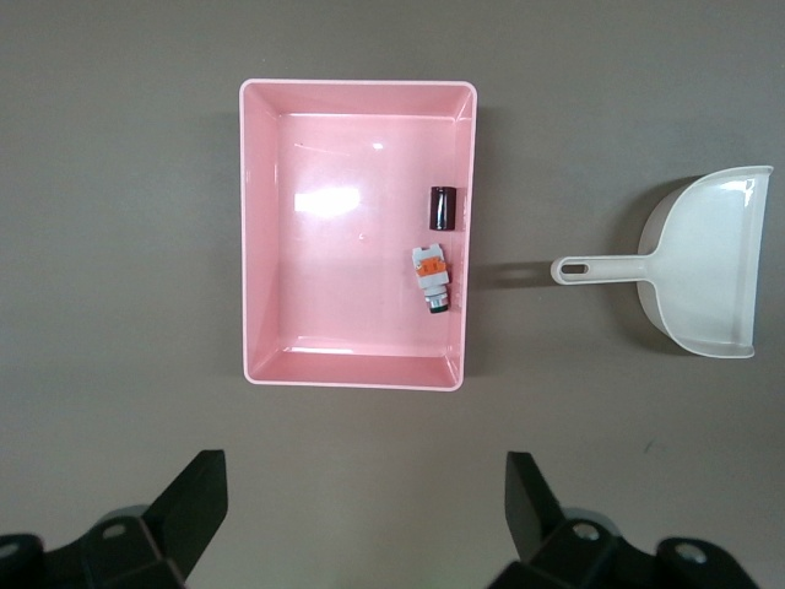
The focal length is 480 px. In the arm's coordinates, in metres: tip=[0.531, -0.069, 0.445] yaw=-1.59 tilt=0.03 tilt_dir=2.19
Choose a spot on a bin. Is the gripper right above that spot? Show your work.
Bin: pixel (254, 246)
Where the gripper would land: (397, 310)
Gap right in the picture ≈ -0.158 m
Gap up in the picture ≈ 0.085 m
Picture right, in the arm's axes = (cos(yaw), sin(yaw)) = (cos(-1.59), sin(-1.59)) = (-0.019, -1.000)
Picture up, in the arm's axes = (-sin(yaw), cos(yaw)) = (1.000, -0.019)
Move = gap right × picture right + gap up × picture up = -0.158 × (-0.019, -1.000) + 0.085 × (1.000, -0.019) = (0.088, 0.156) m
Goal = tip + move = (0.531, -0.069) + (0.088, 0.156) = (0.619, 0.087) m
Distance to move = √(0.088² + 0.156²) = 0.179 m
Lined up (within 0.02 m)? 0.179 ≥ 0.02, so no
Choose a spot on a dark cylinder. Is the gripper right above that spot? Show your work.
Dark cylinder: pixel (442, 207)
Where the gripper would land: (397, 310)
Gap right in the picture ≈ 0.056 m
Gap up in the picture ≈ 0.127 m
Picture right, in the arm's axes = (cos(yaw), sin(yaw)) = (cos(-1.59), sin(-1.59)) = (-0.019, -1.000)
Picture up, in the arm's axes = (-sin(yaw), cos(yaw)) = (1.000, -0.019)
Move = gap right × picture right + gap up × picture up = 0.056 × (-0.019, -1.000) + 0.127 × (1.000, -0.019) = (0.126, -0.058) m
Goal = tip + move = (0.531, -0.069) + (0.126, -0.058) = (0.657, -0.127) m
Distance to move = √(0.126² + (-0.058)²) = 0.139 m
Lined up (within 0.02 m)? 0.139 ≥ 0.02, so no
